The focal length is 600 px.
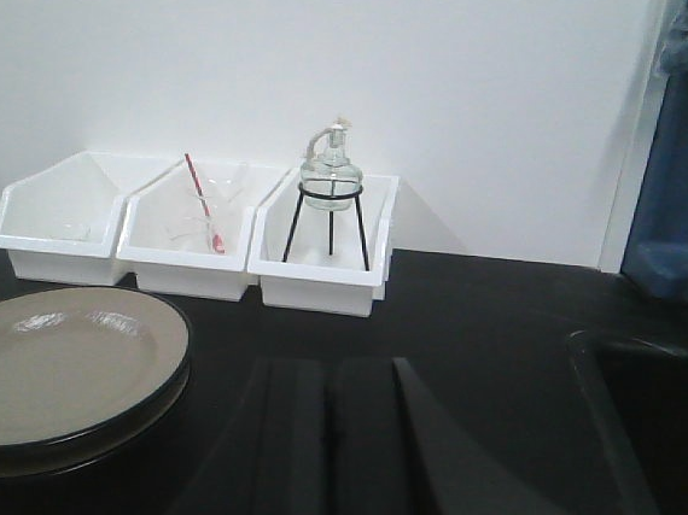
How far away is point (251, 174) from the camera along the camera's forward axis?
86.8 centimetres

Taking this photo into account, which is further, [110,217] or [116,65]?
[116,65]

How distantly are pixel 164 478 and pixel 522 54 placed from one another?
634mm

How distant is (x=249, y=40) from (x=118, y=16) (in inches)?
7.27

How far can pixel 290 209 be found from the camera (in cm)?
77.1

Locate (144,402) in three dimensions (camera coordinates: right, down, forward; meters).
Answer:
(-0.144, 0.105, 0.434)

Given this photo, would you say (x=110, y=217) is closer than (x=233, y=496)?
No

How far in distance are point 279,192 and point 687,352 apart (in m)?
0.498

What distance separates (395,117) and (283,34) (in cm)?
18.6

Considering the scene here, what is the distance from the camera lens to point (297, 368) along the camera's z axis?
109mm

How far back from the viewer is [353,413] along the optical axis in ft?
0.320

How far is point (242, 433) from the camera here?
91 millimetres

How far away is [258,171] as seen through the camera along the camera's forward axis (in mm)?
867

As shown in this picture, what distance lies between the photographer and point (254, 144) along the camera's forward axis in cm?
86.2

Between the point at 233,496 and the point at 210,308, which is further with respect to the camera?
the point at 210,308

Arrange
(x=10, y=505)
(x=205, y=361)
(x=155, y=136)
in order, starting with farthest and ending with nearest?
1. (x=155, y=136)
2. (x=205, y=361)
3. (x=10, y=505)

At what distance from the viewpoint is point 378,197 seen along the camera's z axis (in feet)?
2.710

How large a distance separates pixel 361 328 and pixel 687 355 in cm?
35.1

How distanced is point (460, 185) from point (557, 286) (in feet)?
0.615

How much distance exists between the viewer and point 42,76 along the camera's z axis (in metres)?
0.864

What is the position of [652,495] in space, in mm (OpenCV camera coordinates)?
(238, 184, 475)

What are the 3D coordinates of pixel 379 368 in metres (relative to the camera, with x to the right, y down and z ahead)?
(0.007, 0.021, 0.112)

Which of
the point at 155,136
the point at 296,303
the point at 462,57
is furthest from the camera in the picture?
the point at 155,136
